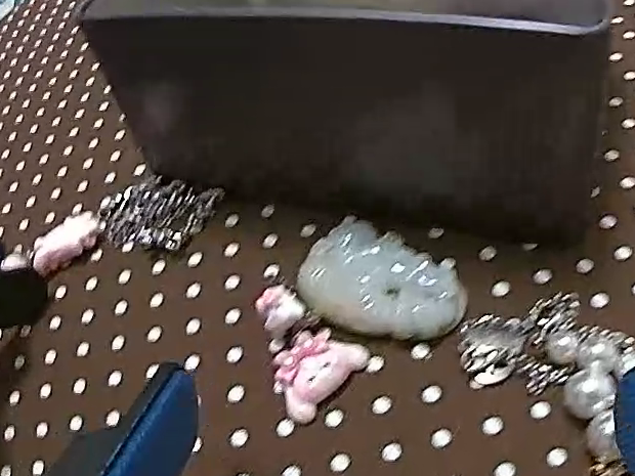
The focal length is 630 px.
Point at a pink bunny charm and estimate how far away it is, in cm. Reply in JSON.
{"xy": [311, 369], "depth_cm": 14.8}
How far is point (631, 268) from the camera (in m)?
0.163
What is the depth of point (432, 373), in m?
0.150
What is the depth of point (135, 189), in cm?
20.5
